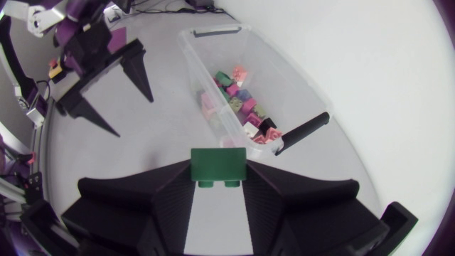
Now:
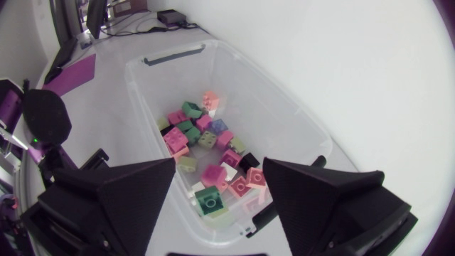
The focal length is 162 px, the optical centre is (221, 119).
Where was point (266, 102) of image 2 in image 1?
[286, 76]
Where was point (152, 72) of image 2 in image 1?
[198, 42]
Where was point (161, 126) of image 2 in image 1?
[196, 88]
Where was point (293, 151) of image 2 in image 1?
[304, 115]
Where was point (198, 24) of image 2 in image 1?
[225, 10]
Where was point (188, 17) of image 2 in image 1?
[216, 2]
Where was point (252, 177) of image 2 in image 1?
[271, 135]
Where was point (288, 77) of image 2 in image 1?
[303, 65]
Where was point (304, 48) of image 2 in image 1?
[319, 42]
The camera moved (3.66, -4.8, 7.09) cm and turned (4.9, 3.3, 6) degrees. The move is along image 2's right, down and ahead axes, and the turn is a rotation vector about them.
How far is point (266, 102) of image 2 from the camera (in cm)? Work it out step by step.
Match in image 1: (286, 76)
Lens distortion: too large to triangulate
Depth ~ 24.3 cm
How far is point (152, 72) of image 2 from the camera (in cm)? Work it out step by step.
Match in image 1: (198, 42)
Lens distortion: too large to triangulate
Depth ~ 26.1 cm
